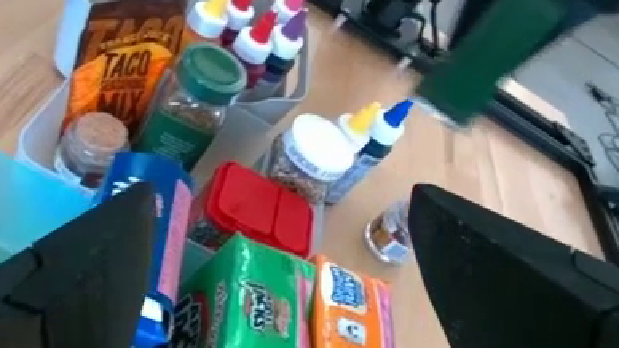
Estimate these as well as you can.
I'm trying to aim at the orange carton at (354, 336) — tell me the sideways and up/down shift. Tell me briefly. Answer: I'd say 3.6 centimeters to the right and 10.1 centimeters down.
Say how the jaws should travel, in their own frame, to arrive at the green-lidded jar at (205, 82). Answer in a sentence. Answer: Shift 3.2 centimeters to the left, 3.3 centimeters down and 19.9 centimeters forward.
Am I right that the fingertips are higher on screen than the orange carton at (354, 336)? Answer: Yes.
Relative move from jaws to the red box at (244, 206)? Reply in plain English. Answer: 0.8 centimeters to the left, 9.3 centimeters down and 15.9 centimeters forward, relative to the hand.
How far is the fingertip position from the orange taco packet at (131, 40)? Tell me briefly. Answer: It's 23.1 centimeters.
